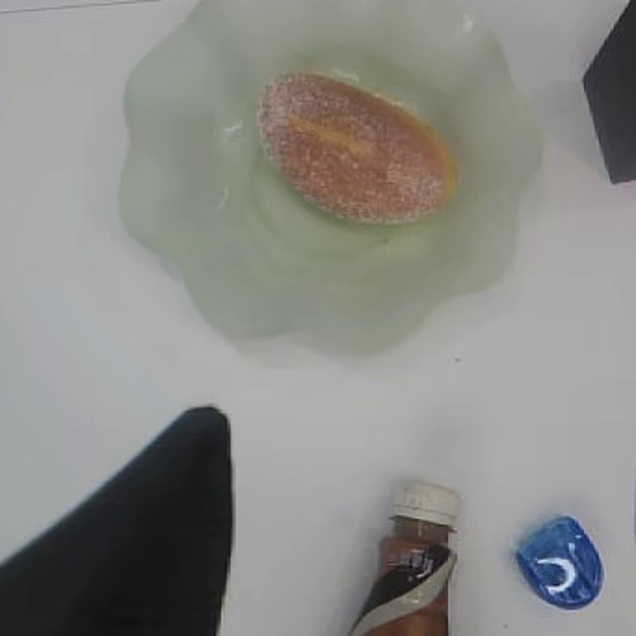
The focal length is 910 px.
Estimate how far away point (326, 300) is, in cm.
48.8
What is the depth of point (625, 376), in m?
0.510
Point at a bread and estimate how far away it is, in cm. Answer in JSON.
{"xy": [357, 157], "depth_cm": 46.6}
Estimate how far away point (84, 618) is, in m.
0.073
